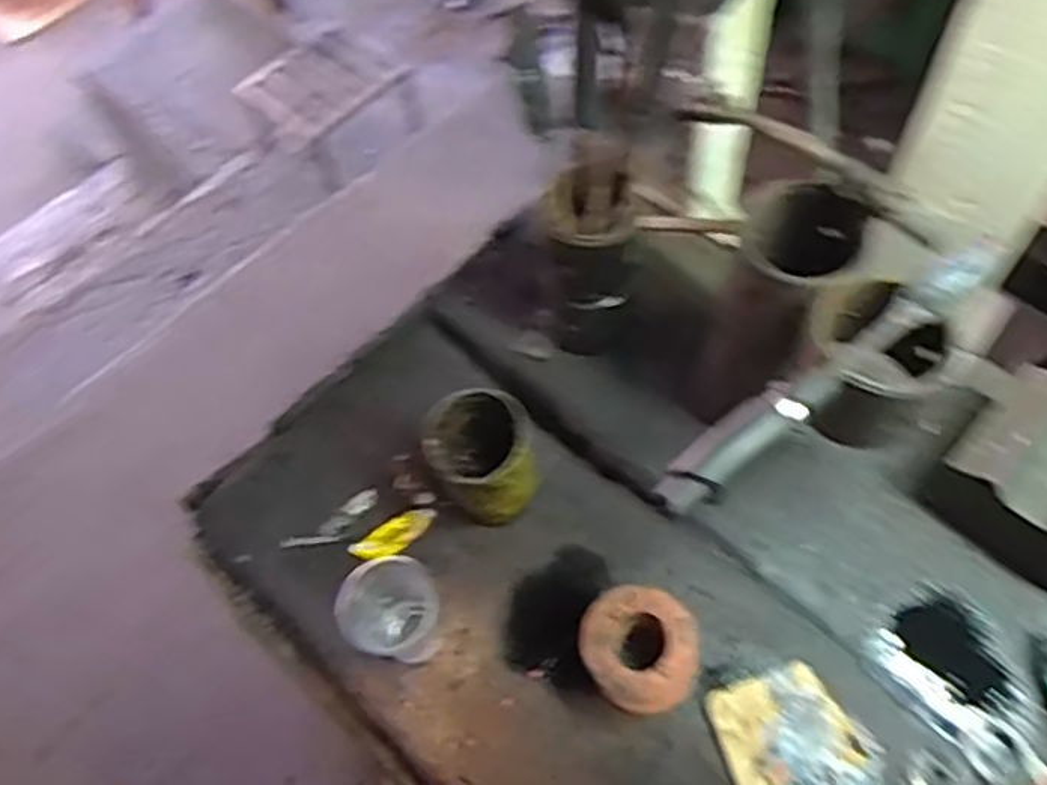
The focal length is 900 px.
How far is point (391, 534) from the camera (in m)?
0.75
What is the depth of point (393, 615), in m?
0.65
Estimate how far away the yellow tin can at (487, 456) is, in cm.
72.3
